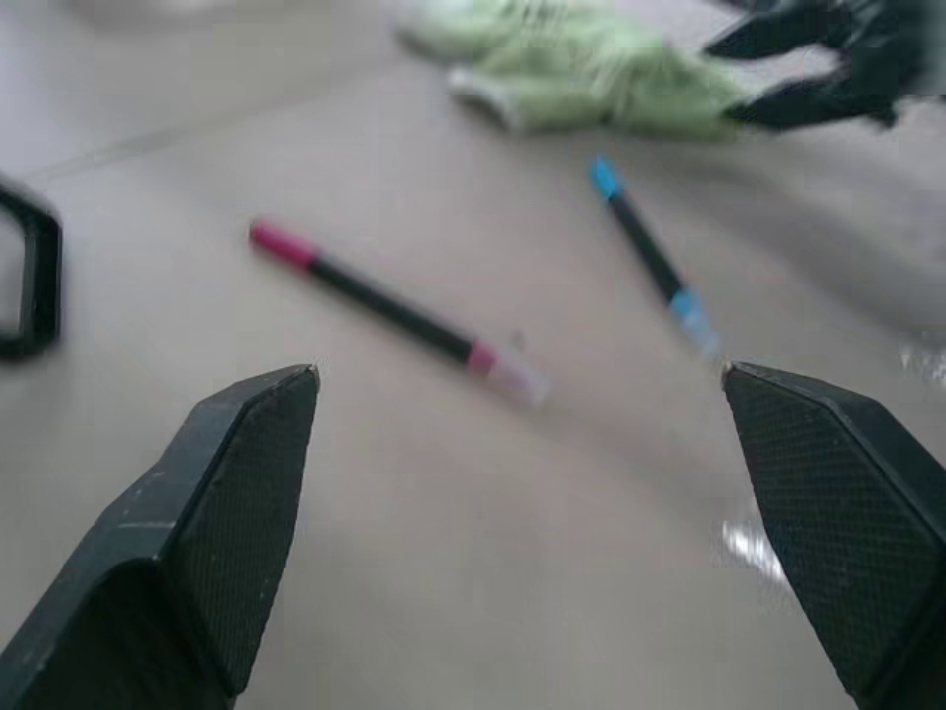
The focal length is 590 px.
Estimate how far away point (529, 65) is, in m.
0.388
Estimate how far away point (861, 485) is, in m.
0.067
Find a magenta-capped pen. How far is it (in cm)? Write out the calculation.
Pixel: (500, 366)
Edge pixels: (255, 222), (547, 394)
Size in the image = sqrt((547 - 255)**2 + (394 - 222)**2) = 339 px
True size ~ 13.7 cm
Distance = focal length * true size / size in the image = 590 * 13.7 / 339 = 23.8 cm
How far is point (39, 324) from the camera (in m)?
0.189
